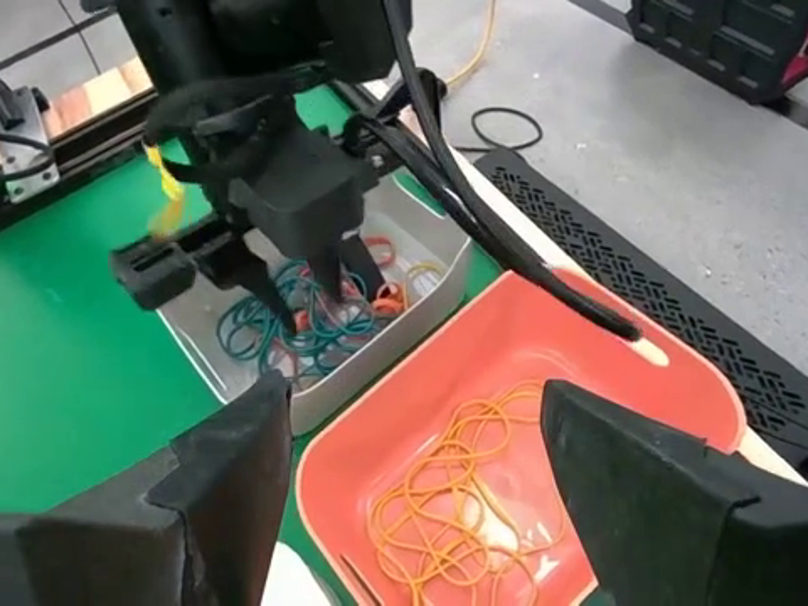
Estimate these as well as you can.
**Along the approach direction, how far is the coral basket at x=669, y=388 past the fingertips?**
around 17.6 centimeters

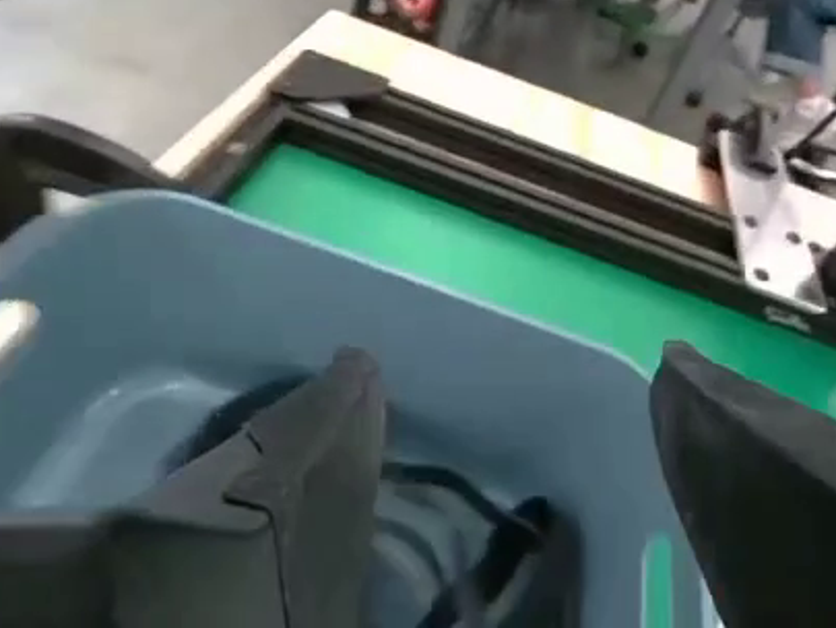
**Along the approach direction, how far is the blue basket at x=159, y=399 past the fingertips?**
around 11.0 centimeters

